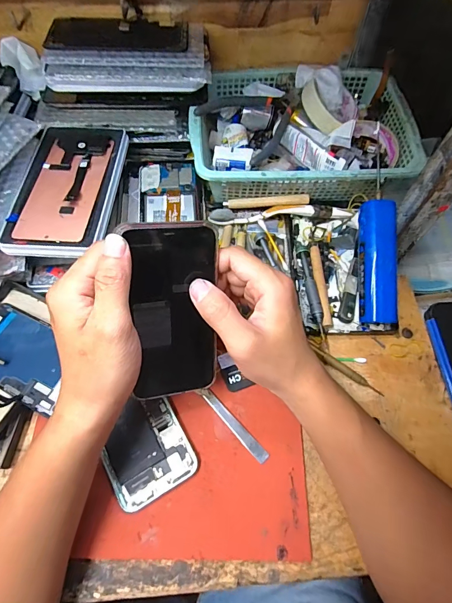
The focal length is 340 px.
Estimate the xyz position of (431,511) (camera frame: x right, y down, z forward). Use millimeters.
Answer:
(148, 152, 248)

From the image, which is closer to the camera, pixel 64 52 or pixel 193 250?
pixel 193 250

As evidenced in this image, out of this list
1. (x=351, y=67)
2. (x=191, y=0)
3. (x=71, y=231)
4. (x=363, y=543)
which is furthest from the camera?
(x=351, y=67)

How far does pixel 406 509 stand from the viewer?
24.9cm

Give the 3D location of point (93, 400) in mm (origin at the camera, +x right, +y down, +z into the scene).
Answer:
(-88, 66, 229)

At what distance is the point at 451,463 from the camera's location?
1.062ft

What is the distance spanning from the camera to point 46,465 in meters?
0.227

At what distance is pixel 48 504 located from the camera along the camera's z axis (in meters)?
0.231

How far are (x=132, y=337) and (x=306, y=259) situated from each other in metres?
0.247

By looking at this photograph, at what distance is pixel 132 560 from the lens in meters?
0.287

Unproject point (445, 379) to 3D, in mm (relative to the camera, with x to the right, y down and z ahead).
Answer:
(225, 80, 352)

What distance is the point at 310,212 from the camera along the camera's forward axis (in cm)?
42.0

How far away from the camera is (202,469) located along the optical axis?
12.35 inches

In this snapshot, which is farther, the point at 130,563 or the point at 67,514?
the point at 130,563

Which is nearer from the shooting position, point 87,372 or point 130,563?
point 87,372

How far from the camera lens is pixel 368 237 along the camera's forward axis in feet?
1.207

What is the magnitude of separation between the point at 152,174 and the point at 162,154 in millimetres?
58

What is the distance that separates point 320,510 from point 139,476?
164 mm

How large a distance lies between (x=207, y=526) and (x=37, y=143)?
44.0cm

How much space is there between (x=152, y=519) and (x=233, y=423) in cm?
10.6

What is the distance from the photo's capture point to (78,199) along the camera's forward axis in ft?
1.207

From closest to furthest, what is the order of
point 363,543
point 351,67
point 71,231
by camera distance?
point 363,543 → point 71,231 → point 351,67

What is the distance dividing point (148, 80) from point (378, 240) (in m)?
0.296
